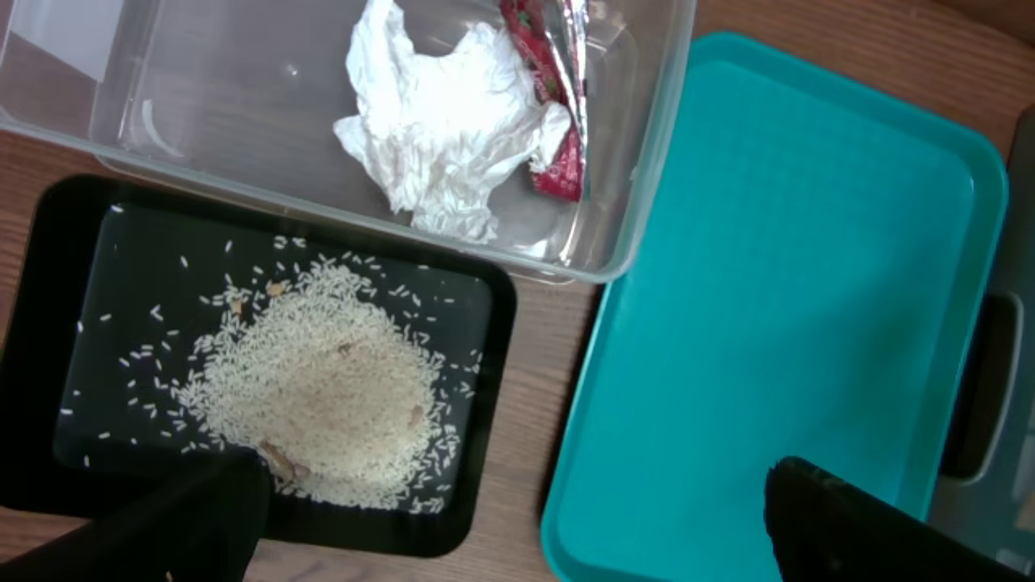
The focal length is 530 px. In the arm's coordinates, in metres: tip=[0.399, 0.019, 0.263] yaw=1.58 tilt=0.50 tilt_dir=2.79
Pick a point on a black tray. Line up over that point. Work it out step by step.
Black tray: pixel (49, 484)
Where the gripper would land: (443, 344)
Error right in the picture ≈ -0.235 m
Error up in the picture ≈ -0.081 m
Picture right, in the arm's axes = (cos(yaw), sin(yaw)) = (cos(1.58), sin(1.58)) = (-0.009, 1.000)
Picture up, in the arm's axes = (-sin(yaw), cos(yaw)) = (-1.000, -0.009)
Move = error right × picture right + error up × picture up = -0.235 × (-0.009, 1.000) + (-0.081) × (-1.000, -0.009) = (0.083, -0.234) m
New position = tip + move = (0.399, 0.019) + (0.083, -0.234) = (0.482, -0.215) m
Length of the move = √(0.083² + (-0.234)²) = 0.248 m
Lined up before moving (within 0.02 m)? 0.248 ≥ 0.02, so no
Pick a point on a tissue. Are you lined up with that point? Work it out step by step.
Tissue: pixel (450, 126)
Where the gripper would land: (443, 344)
Error right in the picture ≈ 0.001 m
Error up in the picture ≈ 0.139 m
Picture right, in the arm's axes = (cos(yaw), sin(yaw)) = (cos(1.58), sin(1.58)) = (-0.009, 1.000)
Picture up, in the arm's axes = (-sin(yaw), cos(yaw)) = (-1.000, -0.009)
Move = error right × picture right + error up × picture up = 0.001 × (-0.009, 1.000) + 0.139 × (-1.000, -0.009) = (-0.139, 0.000) m
New position = tip + move = (0.399, 0.019) + (-0.139, 0.000) = (0.260, 0.019) m
Length of the move = √((-0.139)² + 0.000²) = 0.139 m
Lined up (within 0.02 m)? 0.139 ≥ 0.02, so no
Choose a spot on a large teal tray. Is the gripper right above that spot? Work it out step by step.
Large teal tray: pixel (788, 314)
Where the gripper would land: (443, 344)
Error right in the picture ≈ 0.262 m
Error up in the picture ≈ 0.022 m
Picture right, in the arm's axes = (cos(yaw), sin(yaw)) = (cos(1.58), sin(1.58)) = (-0.009, 1.000)
Picture up, in the arm's axes = (-sin(yaw), cos(yaw)) = (-1.000, -0.009)
Move = error right × picture right + error up × picture up = 0.262 × (-0.009, 1.000) + 0.022 × (-1.000, -0.009) = (-0.024, 0.262) m
New position = tip + move = (0.399, 0.019) + (-0.024, 0.262) = (0.375, 0.281) m
Length of the move = √((-0.024)² + 0.262²) = 0.263 m
Lined up (within 0.02 m)? 0.263 ≥ 0.02, so no
